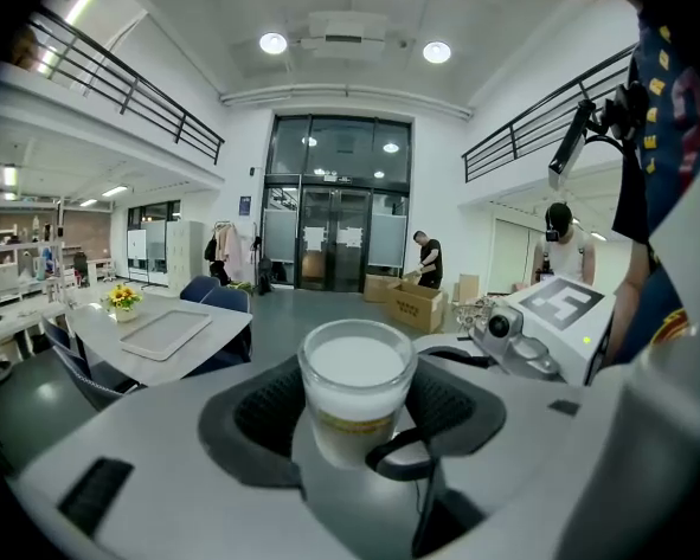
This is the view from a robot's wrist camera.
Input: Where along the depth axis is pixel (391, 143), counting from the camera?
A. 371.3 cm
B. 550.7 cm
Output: A
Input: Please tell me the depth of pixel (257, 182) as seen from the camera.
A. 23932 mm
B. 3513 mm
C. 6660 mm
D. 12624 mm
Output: B
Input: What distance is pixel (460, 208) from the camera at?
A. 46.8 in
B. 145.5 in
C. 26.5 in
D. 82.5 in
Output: B
